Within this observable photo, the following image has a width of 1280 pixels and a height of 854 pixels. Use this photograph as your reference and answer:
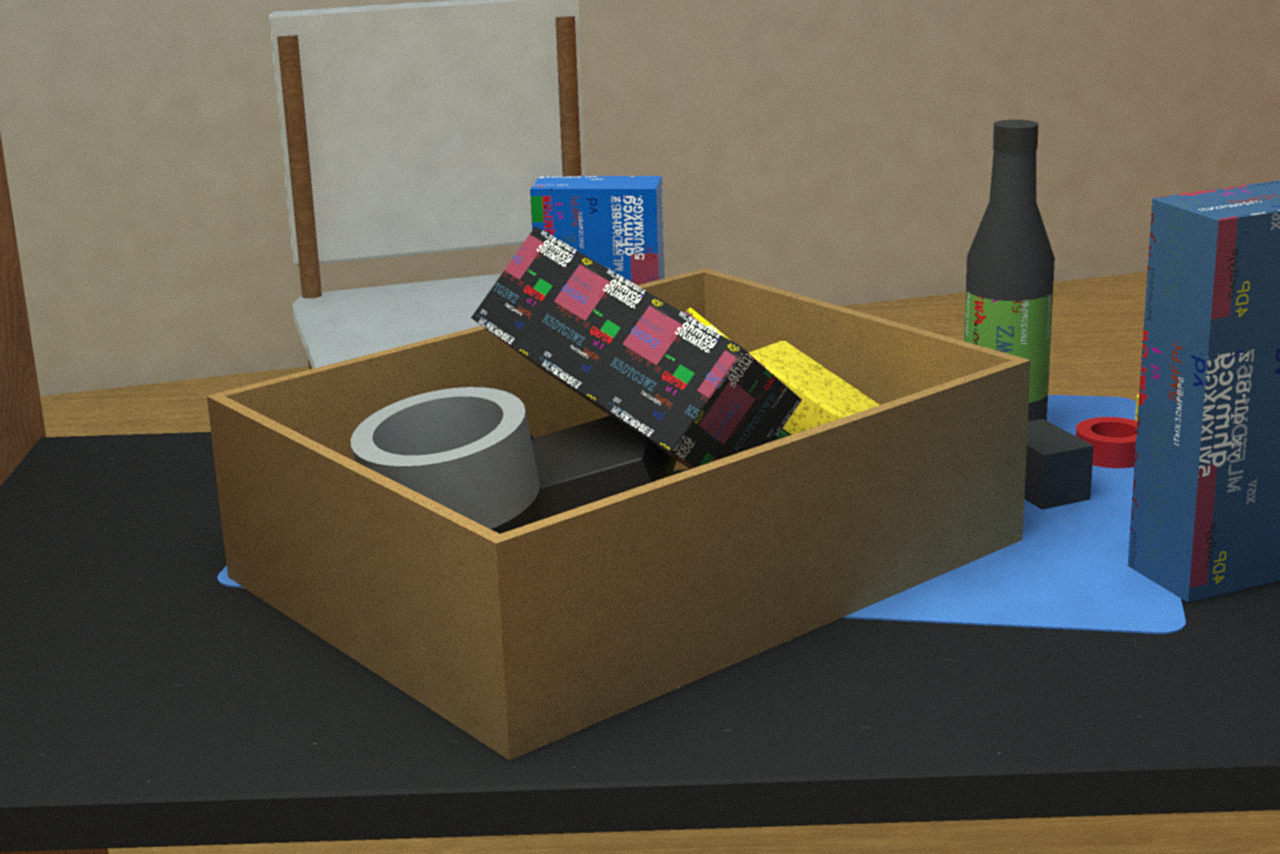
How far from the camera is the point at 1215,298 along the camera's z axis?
1.02 m

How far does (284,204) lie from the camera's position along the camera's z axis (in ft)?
12.01

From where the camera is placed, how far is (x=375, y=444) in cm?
106.8

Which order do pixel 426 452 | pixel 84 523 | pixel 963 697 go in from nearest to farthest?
pixel 963 697 → pixel 426 452 → pixel 84 523

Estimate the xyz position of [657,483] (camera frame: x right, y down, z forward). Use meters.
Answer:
(0.009, 0.029, 0.966)

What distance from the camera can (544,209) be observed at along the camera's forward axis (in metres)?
1.38

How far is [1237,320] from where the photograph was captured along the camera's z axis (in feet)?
3.39

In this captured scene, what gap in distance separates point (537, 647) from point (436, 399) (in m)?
0.22

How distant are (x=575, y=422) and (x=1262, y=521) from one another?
18.32 inches

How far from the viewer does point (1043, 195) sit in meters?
4.11

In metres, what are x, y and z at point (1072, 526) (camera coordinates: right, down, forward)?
(0.278, 0.064, 1.195)

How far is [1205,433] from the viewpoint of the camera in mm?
1050

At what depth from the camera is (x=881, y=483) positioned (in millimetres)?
1075

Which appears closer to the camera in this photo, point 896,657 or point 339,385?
point 896,657

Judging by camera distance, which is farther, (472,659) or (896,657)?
(896,657)

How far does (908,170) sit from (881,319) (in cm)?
285.3

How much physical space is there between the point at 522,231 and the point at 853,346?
4.789ft

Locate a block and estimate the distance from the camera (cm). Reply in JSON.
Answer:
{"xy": [1056, 466], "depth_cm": 121.5}
